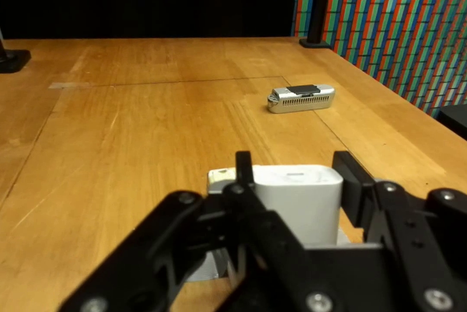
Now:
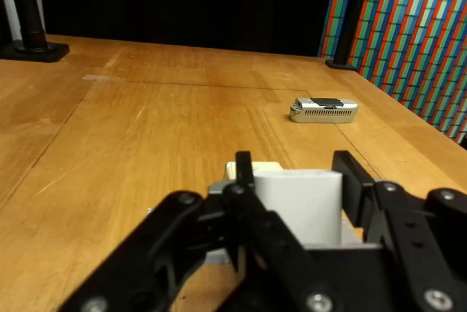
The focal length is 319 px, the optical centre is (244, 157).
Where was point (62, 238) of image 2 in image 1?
[47, 273]
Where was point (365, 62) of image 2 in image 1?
[339, 35]
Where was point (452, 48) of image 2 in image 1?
[423, 13]
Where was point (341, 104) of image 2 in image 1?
[318, 90]
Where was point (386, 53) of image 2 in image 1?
[359, 25]
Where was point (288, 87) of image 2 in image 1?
[263, 74]
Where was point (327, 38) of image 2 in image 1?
[299, 15]
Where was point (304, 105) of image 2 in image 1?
[281, 95]
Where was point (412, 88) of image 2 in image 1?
[387, 57]
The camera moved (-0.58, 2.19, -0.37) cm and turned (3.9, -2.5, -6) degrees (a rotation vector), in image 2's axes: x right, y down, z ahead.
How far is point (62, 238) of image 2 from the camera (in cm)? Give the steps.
In image 1: (47, 273)
Lens distortion: small
Without the rotation = (47, 273) rotated by (-3.9, 2.5, 6) degrees = (49, 274)
Parallax in y = 274 - 238 = 36 px
Pixels from centre = 274 - 157 = 117 px
Depth = (focal length * move down - pixels from centre * move ahead) / parallax = (319 * 2.19 - 117 * (-0.37)) / 36 = (698.61 - (-43.29)) / 36 = 741.9 / 36 = 20.6 cm
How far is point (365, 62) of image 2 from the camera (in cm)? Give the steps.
In image 1: (339, 35)
Lens distortion: small
Without the rotation = (339, 35) rotated by (-3.9, 2.5, 6) degrees = (363, 69)
Parallax in y = 69 - 62 = 7 px, too small to triangulate
Depth ≈ 92.0 cm
